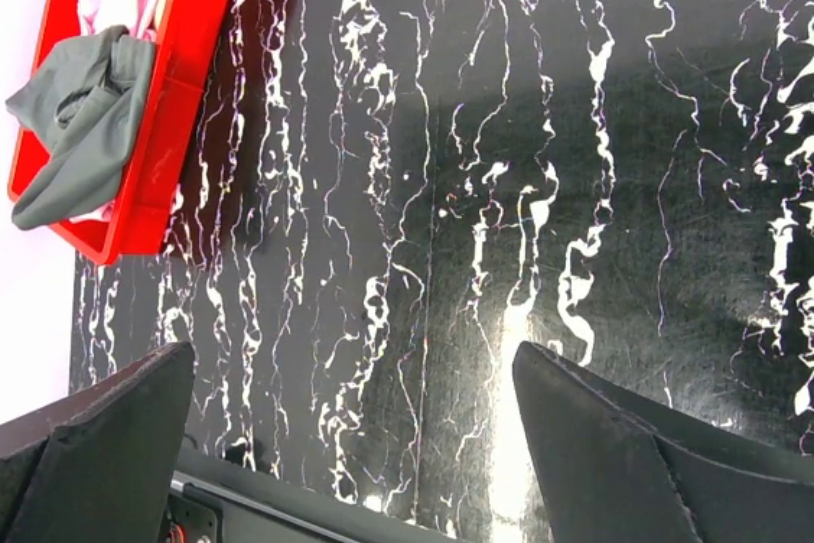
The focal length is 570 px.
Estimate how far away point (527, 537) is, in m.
0.406
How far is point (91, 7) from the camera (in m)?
0.693
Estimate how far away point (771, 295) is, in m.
0.326
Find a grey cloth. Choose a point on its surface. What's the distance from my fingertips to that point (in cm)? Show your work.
Where the fingertips would meet: at (351, 355), depth ~ 14.9 cm
Grey cloth: at (81, 103), depth ~ 59.2 cm
Ahead = object depth - fingertip depth = 59.2 - 14.9 = 44.3 cm
Right of the fingertips ~ -29.0 cm
Down from the fingertips ~ -20.8 cm
Straight-line distance = sqrt(ahead**2 + right**2 + down**2) = sqrt(44.3**2 + (-29.0)**2 + (-20.8)**2) = 56.9 cm
